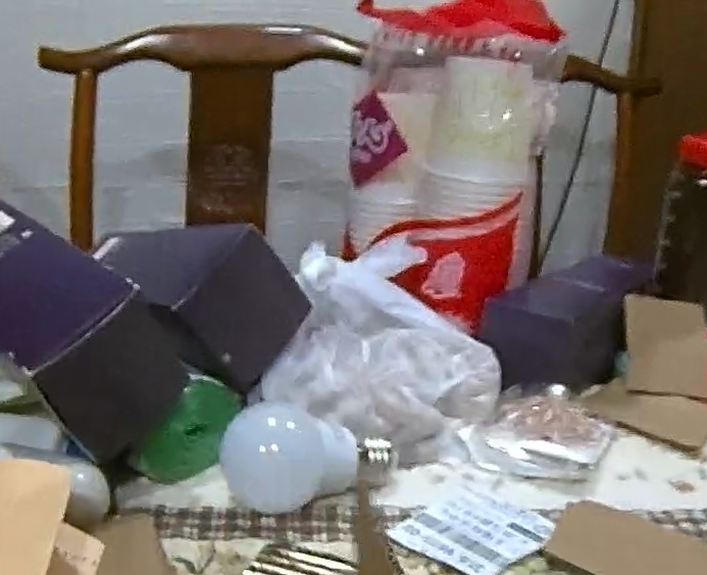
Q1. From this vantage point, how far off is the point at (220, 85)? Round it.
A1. 37in

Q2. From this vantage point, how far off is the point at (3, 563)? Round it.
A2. 9in

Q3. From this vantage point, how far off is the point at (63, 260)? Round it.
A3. 13in

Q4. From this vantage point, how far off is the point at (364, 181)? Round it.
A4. 20in

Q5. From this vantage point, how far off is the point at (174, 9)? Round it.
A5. 48in

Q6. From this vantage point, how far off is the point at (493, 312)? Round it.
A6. 17in

